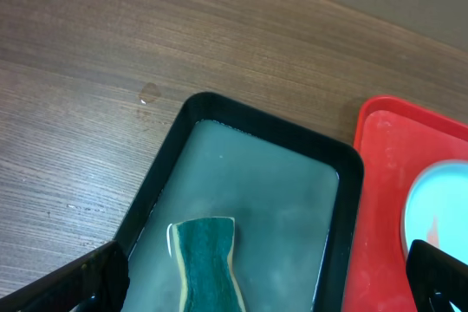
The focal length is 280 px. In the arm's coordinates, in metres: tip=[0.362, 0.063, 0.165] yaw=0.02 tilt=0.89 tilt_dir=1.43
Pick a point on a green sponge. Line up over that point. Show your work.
Green sponge: pixel (206, 265)
Going straight down, the gripper lands at: (229, 270)
Offset right in the picture: about -0.019 m
Offset up in the picture: about 0.003 m
Picture right, in the arm's axes = (cos(yaw), sin(yaw)) = (cos(0.02), sin(0.02)) = (1.000, 0.020)
Picture up, in the arm's axes = (-sin(yaw), cos(yaw)) = (-0.020, 1.000)
Move = offset right * picture right + offset up * picture up = -0.019 * (1.000, 0.020) + 0.003 * (-0.020, 1.000) = (-0.019, 0.003) m
New position = tip + move = (0.362, 0.063) + (-0.019, 0.003) = (0.343, 0.066) m
Length of the move = sqrt((-0.019)^2 + 0.003^2) = 0.019 m
Lined up before moving (within 0.02 m)? 0.019 < 0.02, so yes
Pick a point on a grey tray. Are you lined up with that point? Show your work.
Grey tray: pixel (267, 181)
Going straight down, the gripper lands at: (229, 270)
Offset right in the picture: about 0.036 m
Offset up in the picture: about 0.087 m
Picture right, in the arm's axes = (cos(yaw), sin(yaw)) = (cos(0.02), sin(0.02)) = (1.000, 0.020)
Picture up, in the arm's axes = (-sin(yaw), cos(yaw)) = (-0.020, 1.000)
Move = offset right * picture right + offset up * picture up = 0.036 * (1.000, 0.020) + 0.087 * (-0.020, 1.000) = (0.034, 0.088) m
New position = tip + move = (0.362, 0.063) + (0.034, 0.088) = (0.396, 0.151) m
Length of the move = sqrt(0.034^2 + 0.088^2) = 0.094 m
Lined up (within 0.02 m)? 0.094 >= 0.02, so no
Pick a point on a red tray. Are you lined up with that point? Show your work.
Red tray: pixel (384, 191)
Going straight down, the gripper lands at: (229, 270)
Offset right in the picture: about 0.171 m
Offset up in the picture: about 0.086 m
Picture right, in the arm's axes = (cos(yaw), sin(yaw)) = (cos(0.02), sin(0.02)) = (1.000, 0.020)
Picture up, in the arm's axes = (-sin(yaw), cos(yaw)) = (-0.020, 1.000)
Move = offset right * picture right + offset up * picture up = 0.171 * (1.000, 0.020) + 0.086 * (-0.020, 1.000) = (0.169, 0.089) m
New position = tip + move = (0.362, 0.063) + (0.169, 0.089) = (0.531, 0.152) m
Length of the move = sqrt(0.169^2 + 0.089^2) = 0.191 m
Lined up (within 0.02 m)? 0.191 >= 0.02, so no
